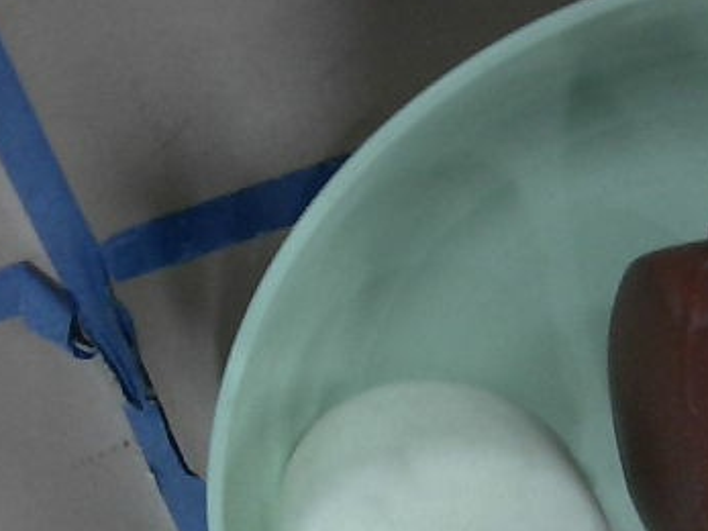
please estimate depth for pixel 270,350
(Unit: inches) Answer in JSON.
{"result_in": 6.7}
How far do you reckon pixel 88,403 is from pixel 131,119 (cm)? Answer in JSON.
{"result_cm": 6.0}
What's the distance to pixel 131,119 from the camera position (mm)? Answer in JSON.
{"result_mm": 180}
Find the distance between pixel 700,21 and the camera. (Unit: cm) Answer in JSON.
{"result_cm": 16.0}
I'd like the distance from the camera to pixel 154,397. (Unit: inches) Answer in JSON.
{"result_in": 7.7}
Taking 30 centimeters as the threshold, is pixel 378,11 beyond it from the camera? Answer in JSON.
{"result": false}
